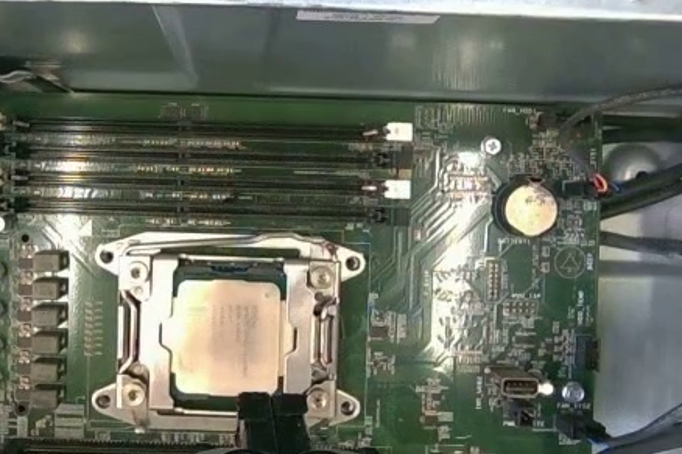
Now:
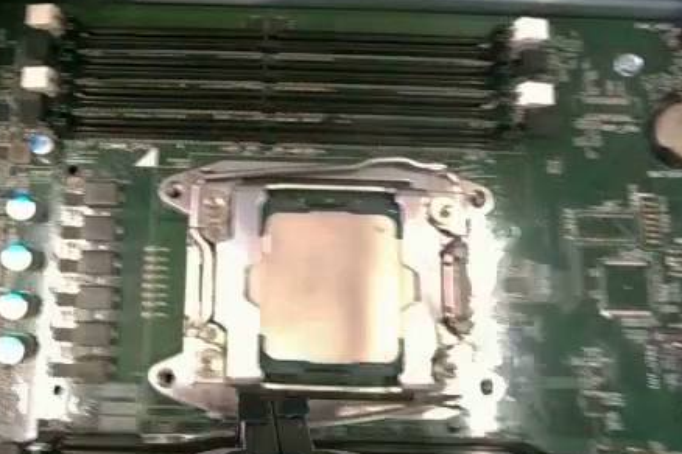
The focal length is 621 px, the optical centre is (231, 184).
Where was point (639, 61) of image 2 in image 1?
[500, 144]
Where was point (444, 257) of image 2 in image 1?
[319, 314]
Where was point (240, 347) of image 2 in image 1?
[158, 381]
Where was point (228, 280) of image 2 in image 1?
[148, 331]
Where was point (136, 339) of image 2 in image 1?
[80, 372]
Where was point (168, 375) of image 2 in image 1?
[105, 399]
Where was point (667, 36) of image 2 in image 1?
[529, 120]
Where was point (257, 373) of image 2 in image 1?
[170, 401]
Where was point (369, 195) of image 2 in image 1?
[262, 264]
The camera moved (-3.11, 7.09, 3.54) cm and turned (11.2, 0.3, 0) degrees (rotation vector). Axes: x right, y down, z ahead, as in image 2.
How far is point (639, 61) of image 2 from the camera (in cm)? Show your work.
Same point in image 1: (500, 144)
Lens distortion: small
With the camera's turn undone = (500, 144) rotated by (-11.2, -0.3, 0) degrees = (498, 266)
Parallax in y = 266 − 61 = 205 px
Pixels from centre = 266 − 184 = 82 px
Depth = (focal length × move down − pixels from centre × move ahead) ÷ parallax = (621 × 7.09 − 82 × 3.54) ÷ 205 = (4402.89 − 290.28) ÷ 205 = 4112.61 ÷ 205 = 20.1 cm
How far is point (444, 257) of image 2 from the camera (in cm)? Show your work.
Same point in image 1: (319, 314)
Lens distortion: small
With the camera's turn undone = (319, 314) rotated by (-11.2, -0.3, 0) degrees = (321, 448)
Parallax in y = 448 − 257 = 191 px
Pixels from centre = 448 − 184 = 264 px
Depth = (focal length × move down − pixels from centre × move ahead) ÷ parallax = (621 × 7.09 − 264 × 3.54) ÷ 191 = (4402.89 − 934.56) ÷ 191 = 3468.33 ÷ 191 = 18.2 cm
